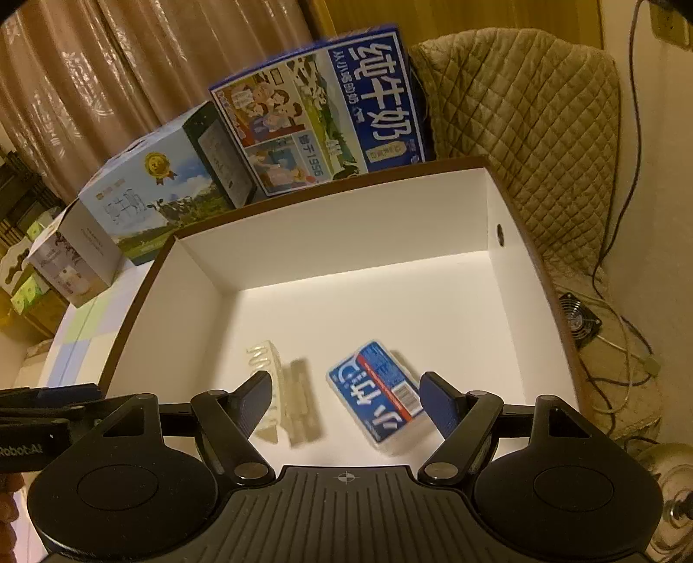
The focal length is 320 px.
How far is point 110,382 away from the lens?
0.739ft

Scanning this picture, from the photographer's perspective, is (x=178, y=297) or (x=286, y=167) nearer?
(x=178, y=297)

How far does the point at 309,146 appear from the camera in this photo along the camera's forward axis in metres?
0.443

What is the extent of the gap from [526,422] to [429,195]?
24.0 centimetres

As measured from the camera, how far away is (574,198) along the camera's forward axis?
1.639ft

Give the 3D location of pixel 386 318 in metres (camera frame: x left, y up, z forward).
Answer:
(-0.040, -0.018, 0.317)

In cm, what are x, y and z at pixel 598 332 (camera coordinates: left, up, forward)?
(-52.5, -6.8, 52.0)

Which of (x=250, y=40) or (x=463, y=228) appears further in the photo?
(x=250, y=40)

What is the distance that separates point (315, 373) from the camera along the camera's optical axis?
30.4cm

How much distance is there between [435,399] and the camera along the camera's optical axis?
11.1cm

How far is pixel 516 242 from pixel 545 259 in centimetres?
52.6

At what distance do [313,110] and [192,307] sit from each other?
30.6 centimetres

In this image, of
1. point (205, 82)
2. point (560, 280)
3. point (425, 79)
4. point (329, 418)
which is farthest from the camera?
point (205, 82)

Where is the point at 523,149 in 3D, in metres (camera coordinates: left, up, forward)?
(-0.306, 0.260, 0.453)

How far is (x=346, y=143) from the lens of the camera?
0.432m

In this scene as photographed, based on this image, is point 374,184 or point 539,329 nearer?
point 539,329

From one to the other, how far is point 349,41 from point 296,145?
0.594 feet

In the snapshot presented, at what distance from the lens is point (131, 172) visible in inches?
15.82

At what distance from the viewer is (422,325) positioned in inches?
11.80

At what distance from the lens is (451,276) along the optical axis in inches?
12.68

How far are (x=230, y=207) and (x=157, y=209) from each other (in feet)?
0.438

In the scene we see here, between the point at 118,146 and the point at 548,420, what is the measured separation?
70.84 inches

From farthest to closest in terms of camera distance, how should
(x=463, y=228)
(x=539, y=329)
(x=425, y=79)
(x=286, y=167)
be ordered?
(x=286, y=167) → (x=425, y=79) → (x=463, y=228) → (x=539, y=329)
